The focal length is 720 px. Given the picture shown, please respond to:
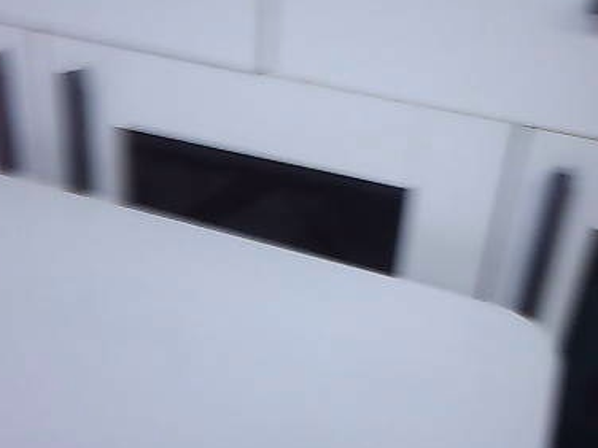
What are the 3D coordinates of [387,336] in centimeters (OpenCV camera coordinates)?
(5.8, 7.4, 47.4)

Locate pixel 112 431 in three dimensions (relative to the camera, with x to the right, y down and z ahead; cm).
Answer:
(-9.5, 10.7, 39.2)

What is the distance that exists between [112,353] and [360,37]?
27.3 cm

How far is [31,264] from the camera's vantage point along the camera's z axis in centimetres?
51.9

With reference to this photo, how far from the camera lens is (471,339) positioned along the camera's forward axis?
1.563 feet

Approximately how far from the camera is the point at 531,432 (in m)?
0.41

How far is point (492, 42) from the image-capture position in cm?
49.0

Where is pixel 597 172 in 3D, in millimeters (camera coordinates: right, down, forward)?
(217, -38, 507)

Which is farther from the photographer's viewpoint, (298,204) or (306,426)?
(298,204)

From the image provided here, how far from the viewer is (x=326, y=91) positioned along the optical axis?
555mm

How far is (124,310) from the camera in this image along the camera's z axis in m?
0.48

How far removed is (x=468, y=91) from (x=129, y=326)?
281mm

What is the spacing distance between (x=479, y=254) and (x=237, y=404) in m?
0.25

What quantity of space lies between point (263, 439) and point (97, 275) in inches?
7.33

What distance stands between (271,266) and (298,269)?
2.0 cm

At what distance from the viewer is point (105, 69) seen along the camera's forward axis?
24.36 inches

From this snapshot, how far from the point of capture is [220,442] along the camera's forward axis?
38.8 centimetres

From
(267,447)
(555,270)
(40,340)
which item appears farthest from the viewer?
(555,270)

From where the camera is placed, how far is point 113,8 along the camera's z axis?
0.59 meters

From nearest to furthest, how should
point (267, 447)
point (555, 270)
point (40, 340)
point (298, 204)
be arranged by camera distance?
point (267, 447) → point (40, 340) → point (555, 270) → point (298, 204)

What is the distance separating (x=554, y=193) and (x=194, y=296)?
26.8 cm

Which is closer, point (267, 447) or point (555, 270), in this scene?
point (267, 447)

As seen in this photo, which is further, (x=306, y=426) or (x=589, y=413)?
(x=589, y=413)
